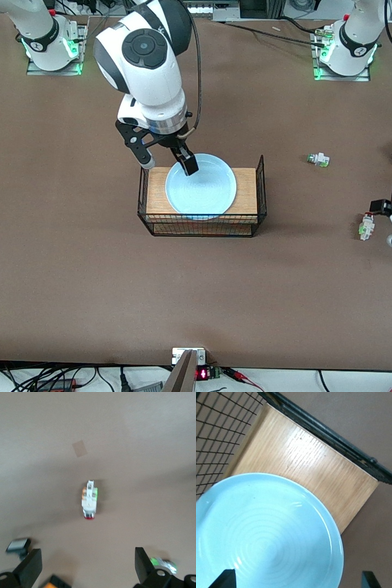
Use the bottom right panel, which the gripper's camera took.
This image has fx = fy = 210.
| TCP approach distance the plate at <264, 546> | 3.6 inches. |
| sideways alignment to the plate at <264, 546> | 1.9 inches left. |
